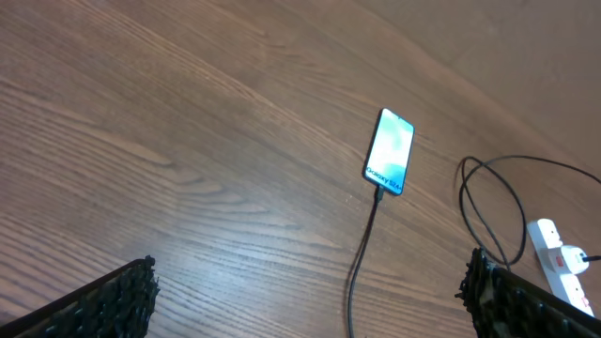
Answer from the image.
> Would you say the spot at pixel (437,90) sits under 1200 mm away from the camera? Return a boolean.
true
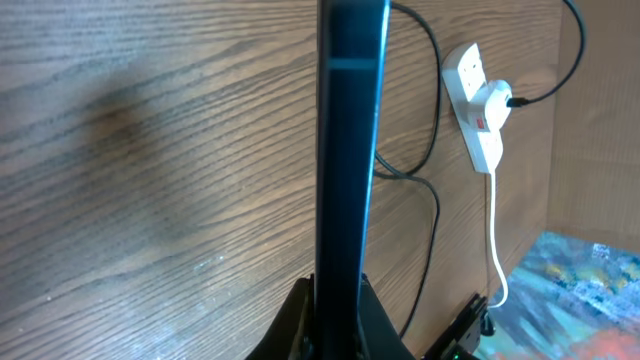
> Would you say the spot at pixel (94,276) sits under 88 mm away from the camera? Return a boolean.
false
